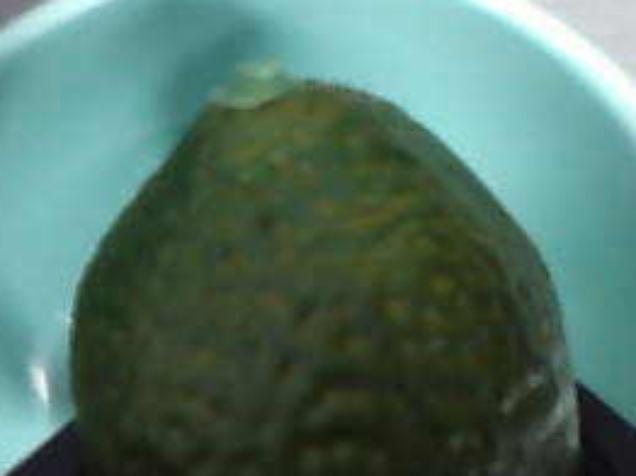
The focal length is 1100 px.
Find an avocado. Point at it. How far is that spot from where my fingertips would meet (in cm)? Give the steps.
Where the fingertips would meet: at (359, 416), depth ≈ 12.3 cm
Avocado: at (324, 387), depth ≈ 8.4 cm
Forward = object depth - fingertip depth = 8.4 - 12.3 = -3.9 cm
Right of the fingertips ≈ -0.3 cm
Down from the fingertips ≈ -1.2 cm
Total distance = √(forward² + right² + down²) = √((-3.9)² + (-0.3)² + (-1.2)²) = 4.1 cm
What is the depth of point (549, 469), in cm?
9.2
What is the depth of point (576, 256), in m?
0.17
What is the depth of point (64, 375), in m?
0.18
